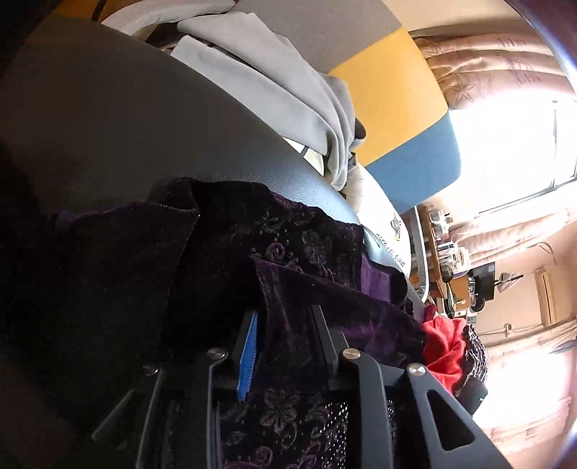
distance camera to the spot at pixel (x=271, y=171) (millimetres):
214
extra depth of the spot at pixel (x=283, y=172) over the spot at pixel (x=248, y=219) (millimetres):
74
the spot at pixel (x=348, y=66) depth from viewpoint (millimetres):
467
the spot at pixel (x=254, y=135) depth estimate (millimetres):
208
